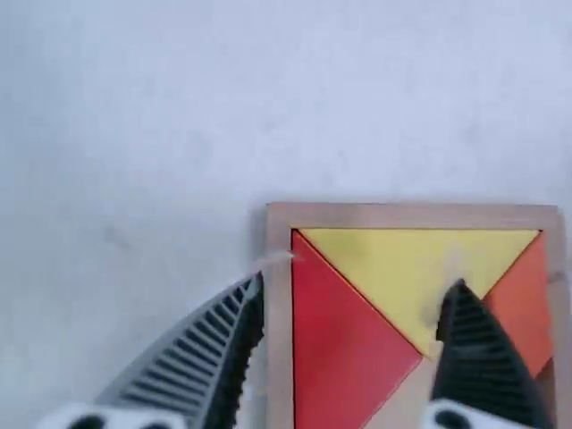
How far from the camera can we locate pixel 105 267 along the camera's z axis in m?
0.152

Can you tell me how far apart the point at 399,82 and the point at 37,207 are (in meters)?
0.151

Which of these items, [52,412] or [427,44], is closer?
[52,412]

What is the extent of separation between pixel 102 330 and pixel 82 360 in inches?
0.50

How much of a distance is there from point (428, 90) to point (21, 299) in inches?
7.03

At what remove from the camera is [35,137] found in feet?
0.506

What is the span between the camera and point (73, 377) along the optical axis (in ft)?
0.487

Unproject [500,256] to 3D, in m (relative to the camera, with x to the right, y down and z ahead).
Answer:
(0.081, 0.016, 0.154)

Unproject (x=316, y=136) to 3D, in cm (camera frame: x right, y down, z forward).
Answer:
(1.2, -3.2, 16.3)

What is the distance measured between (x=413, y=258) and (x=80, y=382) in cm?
13.1

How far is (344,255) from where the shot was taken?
15.0 centimetres

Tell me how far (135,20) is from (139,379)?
13.8cm

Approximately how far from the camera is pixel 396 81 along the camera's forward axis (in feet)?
0.552

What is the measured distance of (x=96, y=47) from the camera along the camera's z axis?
0.159 m

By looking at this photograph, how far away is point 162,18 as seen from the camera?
162mm

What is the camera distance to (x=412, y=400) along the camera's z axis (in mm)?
150

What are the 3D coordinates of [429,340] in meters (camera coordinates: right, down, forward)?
(0.053, 0.047, 0.150)

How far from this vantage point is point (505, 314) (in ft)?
0.500

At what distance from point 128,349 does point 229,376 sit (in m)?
0.077
